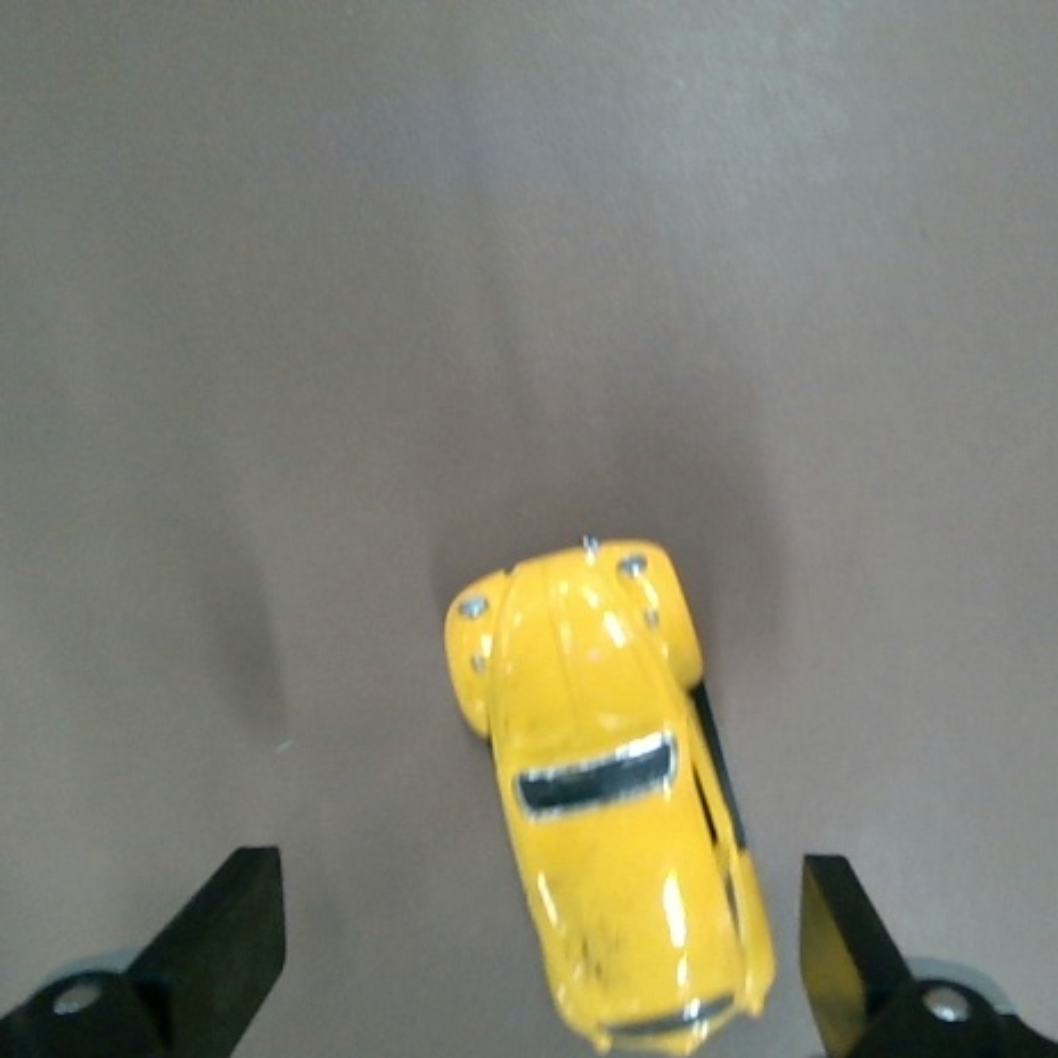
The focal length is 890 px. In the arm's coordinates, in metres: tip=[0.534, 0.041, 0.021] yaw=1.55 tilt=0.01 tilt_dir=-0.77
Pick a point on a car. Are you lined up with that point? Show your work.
Car: at (607, 787)
Spot straight below the gripper: (549, 871)
Offset right in the picture ≈ 0.012 m
Offset up in the picture ≈ 0.019 m
Picture right, in the arm's axes = (cos(yaw), sin(yaw)) = (cos(1.55), sin(1.55)) = (0.021, 1.000)
Picture up, in the arm's axes = (-sin(yaw), cos(yaw)) = (-1.000, 0.021)
Move = offset right * picture right + offset up * picture up = 0.012 * (0.021, 1.000) + 0.019 * (-1.000, 0.021) = (-0.019, 0.012) m
New position = tip + move = (0.534, 0.041) + (-0.019, 0.012) = (0.515, 0.053) m
Distance to move = sqrt((-0.019)^2 + 0.012^2) = 0.022 m
Lined up (within 0.02 m)? 0.022 >= 0.02, so no
